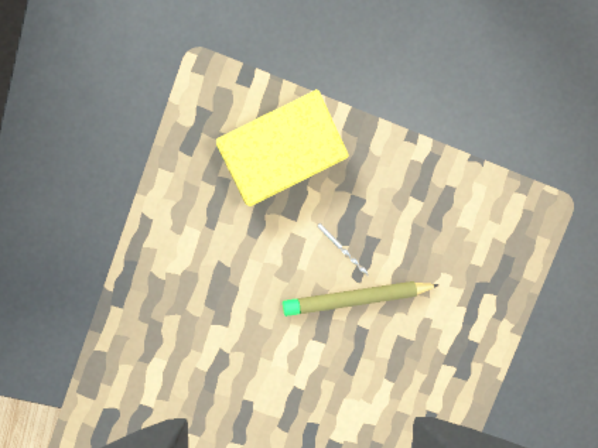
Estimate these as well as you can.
(1) How far is it from the sponge seen at column 282, row 147 over to the marker seen at column 355, row 297?
[a] 0.07m [b] 0.14m
Solution: [b] 0.14m
(2) the depth at the sponge seen at column 282, row 147?
[a] 0.69m [b] 0.41m
Solution: [b] 0.41m
(3) Estimate how far the spot at column 72, row 116 lies from the spot at column 122, row 253 in the physical scene.
[a] 0.03m [b] 0.12m [c] 0.06m [d] 0.23m
Solution: [b] 0.12m
